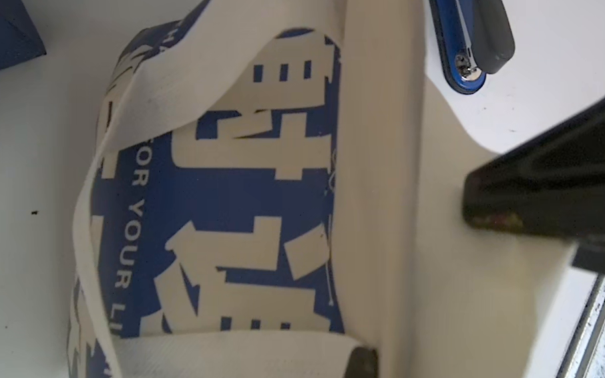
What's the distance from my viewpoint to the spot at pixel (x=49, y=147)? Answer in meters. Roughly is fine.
0.30
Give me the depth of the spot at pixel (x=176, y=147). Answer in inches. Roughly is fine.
8
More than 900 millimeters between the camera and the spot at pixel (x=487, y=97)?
no
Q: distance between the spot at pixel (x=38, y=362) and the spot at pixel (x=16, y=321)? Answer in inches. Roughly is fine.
1
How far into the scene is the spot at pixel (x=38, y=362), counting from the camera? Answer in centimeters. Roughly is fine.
29
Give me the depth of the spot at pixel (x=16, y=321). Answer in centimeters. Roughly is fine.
29
